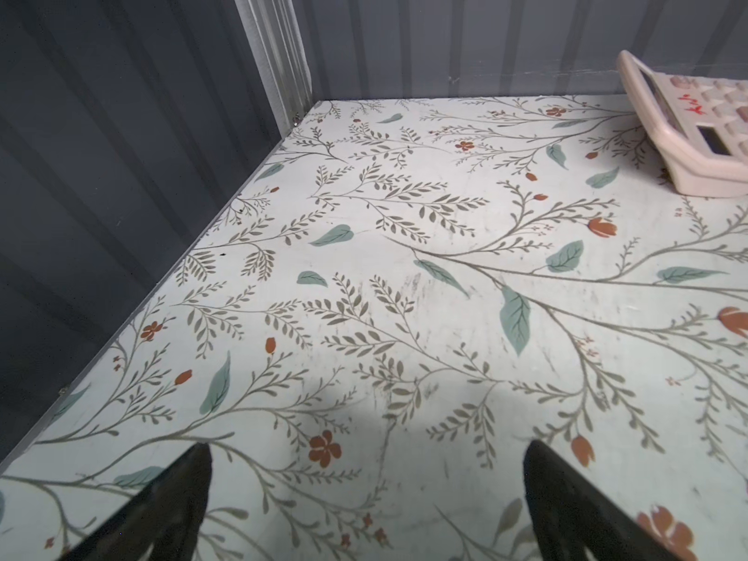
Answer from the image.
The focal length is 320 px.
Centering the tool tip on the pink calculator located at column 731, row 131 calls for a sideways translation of 0.23 m right.
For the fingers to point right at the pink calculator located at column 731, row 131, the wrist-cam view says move up.
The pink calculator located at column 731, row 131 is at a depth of 0.19 m.
